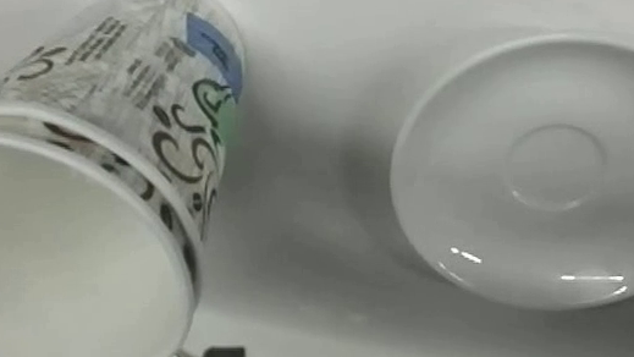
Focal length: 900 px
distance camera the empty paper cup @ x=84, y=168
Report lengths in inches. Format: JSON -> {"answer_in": 8.4}
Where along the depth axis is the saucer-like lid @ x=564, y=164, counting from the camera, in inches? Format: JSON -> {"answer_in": 13.1}
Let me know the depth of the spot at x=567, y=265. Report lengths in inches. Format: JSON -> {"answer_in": 13.9}
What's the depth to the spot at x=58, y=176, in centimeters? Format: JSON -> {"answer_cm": 22.1}
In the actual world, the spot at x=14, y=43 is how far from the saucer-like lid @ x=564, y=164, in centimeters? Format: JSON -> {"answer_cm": 21.5}
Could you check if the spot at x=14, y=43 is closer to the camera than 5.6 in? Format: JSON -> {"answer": false}
